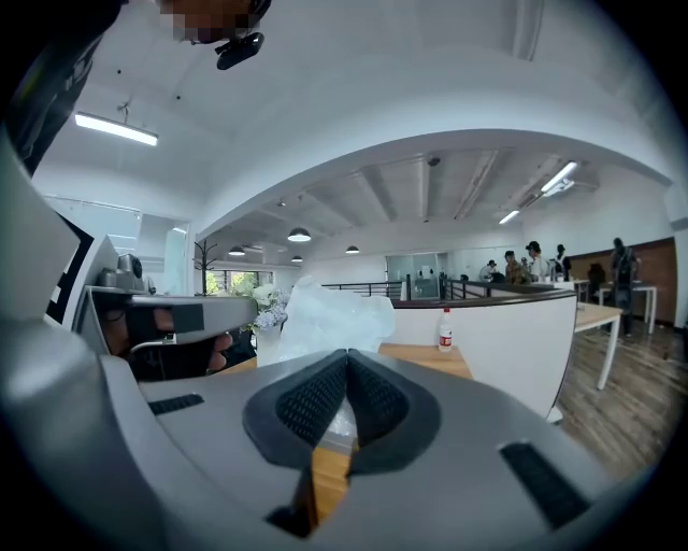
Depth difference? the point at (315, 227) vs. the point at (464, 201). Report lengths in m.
around 2.5 m
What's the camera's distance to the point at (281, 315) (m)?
around 0.4 m
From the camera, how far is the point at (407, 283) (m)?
around 5.9 m
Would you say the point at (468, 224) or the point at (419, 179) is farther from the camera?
the point at (468, 224)
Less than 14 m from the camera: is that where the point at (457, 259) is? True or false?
true
